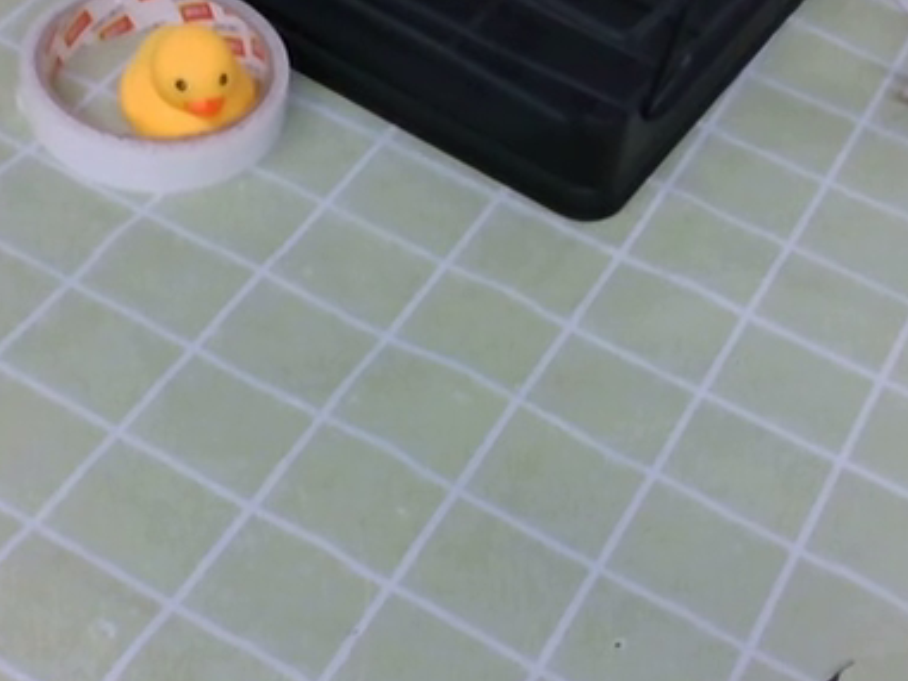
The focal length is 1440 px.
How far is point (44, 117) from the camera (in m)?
0.500
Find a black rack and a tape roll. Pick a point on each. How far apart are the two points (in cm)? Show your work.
Black rack: at (539, 1), depth ≈ 52.0 cm
Tape roll: at (98, 155), depth ≈ 49.6 cm
Offset across the image ≈ 16.5 cm
Depth offset = 52.0 - 49.6 = 2.4 cm
Distance = sqrt(offset across the image^2 + depth offset^2) = sqrt(16.5^2 + 2.4^2) = 16.7 cm
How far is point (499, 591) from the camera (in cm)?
42.5
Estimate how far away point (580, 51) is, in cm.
51.8
